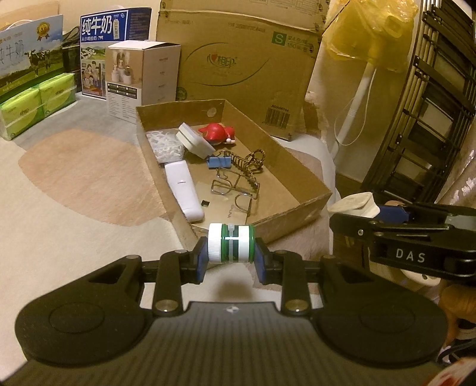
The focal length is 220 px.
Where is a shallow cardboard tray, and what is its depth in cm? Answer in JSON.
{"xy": [298, 165], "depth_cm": 35.0}
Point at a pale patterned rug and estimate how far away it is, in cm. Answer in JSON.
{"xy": [83, 183], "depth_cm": 30.6}
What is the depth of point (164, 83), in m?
0.461
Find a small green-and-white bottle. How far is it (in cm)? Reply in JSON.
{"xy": [232, 243], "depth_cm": 14.0}
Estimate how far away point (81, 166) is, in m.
0.335
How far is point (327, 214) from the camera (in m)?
0.356
